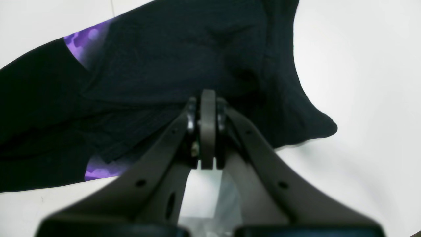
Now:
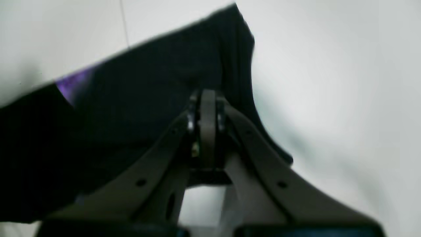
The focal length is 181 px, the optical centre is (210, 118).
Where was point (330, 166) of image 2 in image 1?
[333, 138]
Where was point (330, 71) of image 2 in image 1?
[335, 35]
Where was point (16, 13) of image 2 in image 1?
out of view
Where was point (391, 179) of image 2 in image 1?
[398, 150]
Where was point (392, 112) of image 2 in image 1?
[401, 79]
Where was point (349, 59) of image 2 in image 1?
[356, 22]
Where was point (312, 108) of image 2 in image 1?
[315, 76]
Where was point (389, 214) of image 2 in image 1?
[394, 186]
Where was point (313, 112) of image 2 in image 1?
[316, 80]
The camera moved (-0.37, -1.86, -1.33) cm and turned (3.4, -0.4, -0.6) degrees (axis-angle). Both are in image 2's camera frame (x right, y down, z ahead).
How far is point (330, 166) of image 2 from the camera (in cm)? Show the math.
Match in image 1: (333, 138)
Lens distortion: small
With the camera's turn undone = (333, 138) rotated by (-3.4, 0.4, 0.6) degrees = (336, 150)
Shift in y = 150 - 166 = -16 px
Pixels from centre = 150 - 118 = 32 px
Depth = (focal length * move down - pixels from centre * move ahead) / shift = (181 * (-1.86) - 32 * (-1.33)) / (-16) = (-336.66 - (-42.56)) / (-16) = -294.1 / (-16) = 18.4 cm
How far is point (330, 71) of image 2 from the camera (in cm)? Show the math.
Match in image 1: (335, 35)
Lens distortion: small
With the camera's turn undone = (335, 35) rotated by (-3.4, 0.4, 0.6) degrees = (335, 49)
Shift in y = 49 - 71 = -22 px
Pixels from centre = 49 - 118 = -69 px
Depth = (focal length * move down - pixels from centre * move ahead) / shift = (181 * (-1.86) - (-69) * (-1.33)) / (-22) = (-336.66 - 91.77) / (-22) = -428.43 / (-22) = 19.5 cm
